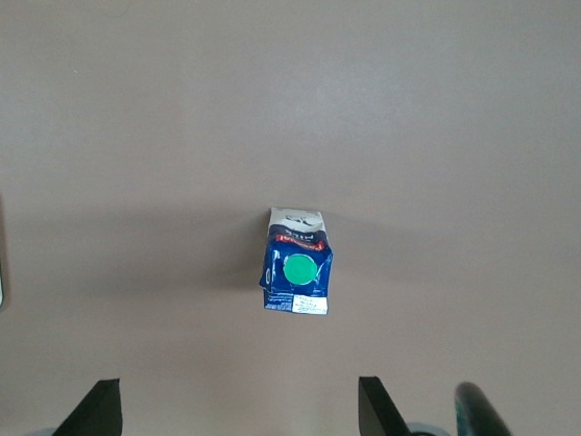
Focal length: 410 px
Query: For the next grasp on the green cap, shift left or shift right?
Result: Right for the green cap.
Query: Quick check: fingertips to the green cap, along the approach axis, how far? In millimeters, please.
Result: Approx. 263 mm.
